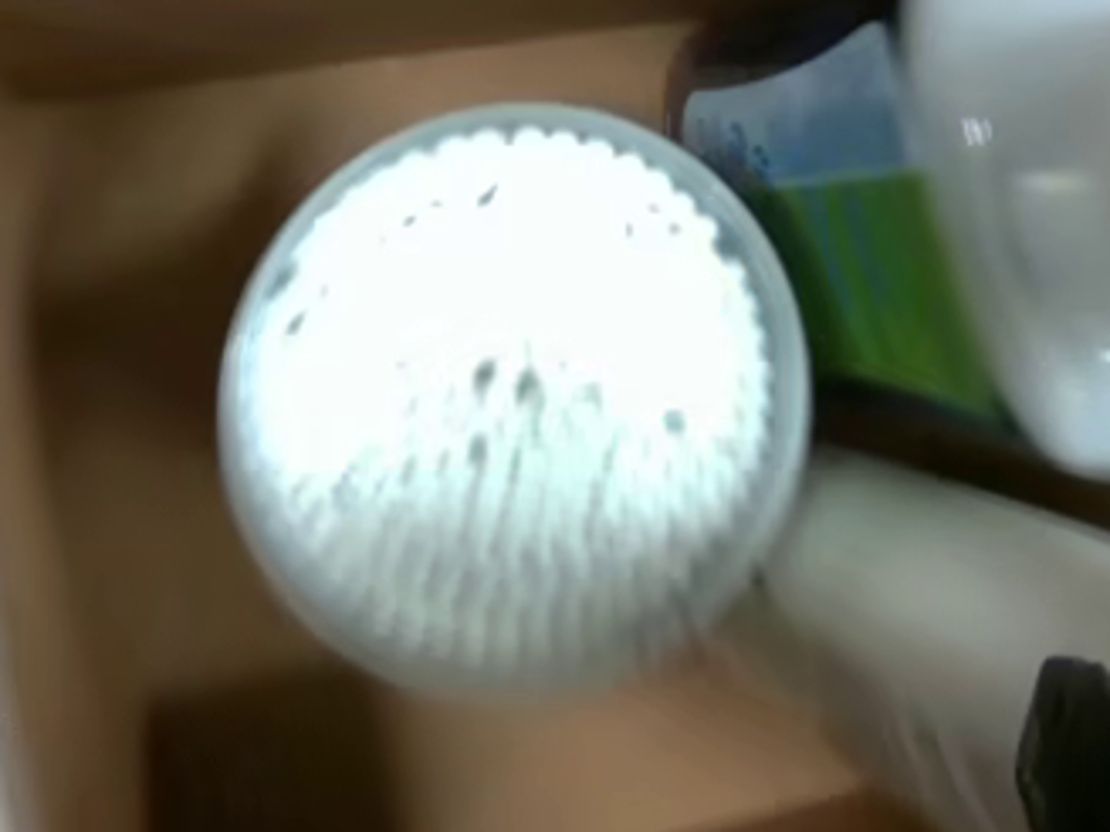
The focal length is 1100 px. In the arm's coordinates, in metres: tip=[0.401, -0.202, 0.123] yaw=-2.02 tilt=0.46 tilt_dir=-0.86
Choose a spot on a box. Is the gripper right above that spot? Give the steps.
Box: pixel (65, 164)
Where the gripper would land: (424, 557)
Gap right in the image ≈ -0.060 m
Gap up in the image ≈ 0.059 m
Image right, in the arm's axes = (cos(yaw), sin(yaw)) = (cos(-2.02), sin(-2.02)) = (-0.434, -0.901)
Image up, in the arm's axes = (-sin(yaw), cos(yaw)) = (0.901, -0.434)
Move = gap right * image right + gap up * image up = -0.060 * (-0.434, -0.901) + 0.059 * (0.901, -0.434) = (0.079, 0.028) m
New position = tip + move = (0.401, -0.202) + (0.079, 0.028) = (0.480, -0.174) m
Length of the move = sqrt(0.079^2 + 0.028^2) = 0.084 m
Lined up (within 0.02 m)? 0.084 >= 0.02, so no
